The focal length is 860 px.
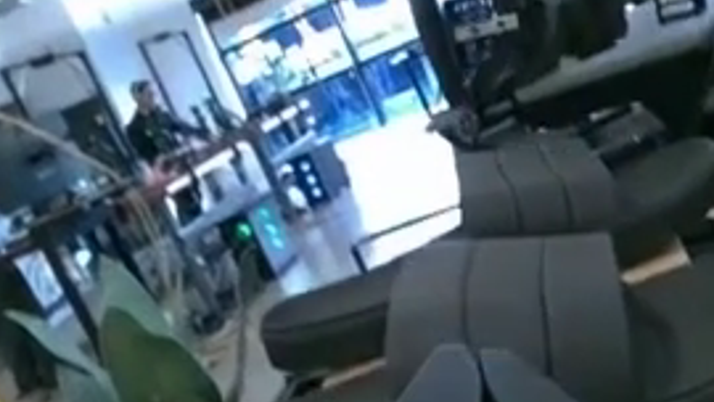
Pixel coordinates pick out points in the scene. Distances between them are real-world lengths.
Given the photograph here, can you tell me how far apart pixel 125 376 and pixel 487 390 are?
40.8 centimetres

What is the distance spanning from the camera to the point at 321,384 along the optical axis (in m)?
0.46

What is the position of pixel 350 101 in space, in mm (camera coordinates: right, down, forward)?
(-35, -616, 5386)

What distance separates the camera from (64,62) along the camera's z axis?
17.367 ft

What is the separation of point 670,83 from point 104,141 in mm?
4668

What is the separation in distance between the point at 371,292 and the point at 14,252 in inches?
174.91

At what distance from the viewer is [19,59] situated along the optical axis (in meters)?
5.33

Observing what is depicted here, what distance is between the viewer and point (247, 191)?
5.32 m

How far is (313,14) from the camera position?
537.1 cm

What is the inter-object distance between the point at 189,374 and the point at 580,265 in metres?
0.27

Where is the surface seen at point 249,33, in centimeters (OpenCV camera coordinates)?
(-65.8, -104.0, 539.1)

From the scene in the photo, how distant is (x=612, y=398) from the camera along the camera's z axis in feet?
0.81

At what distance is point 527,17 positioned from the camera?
0.60 m

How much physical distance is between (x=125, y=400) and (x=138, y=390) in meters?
0.01

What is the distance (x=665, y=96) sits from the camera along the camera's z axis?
104.7 cm

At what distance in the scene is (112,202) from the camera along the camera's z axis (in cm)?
471.8

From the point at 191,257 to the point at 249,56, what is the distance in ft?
4.32

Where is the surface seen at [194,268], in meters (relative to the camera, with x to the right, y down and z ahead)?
(-0.930, 0.391, 4.970)
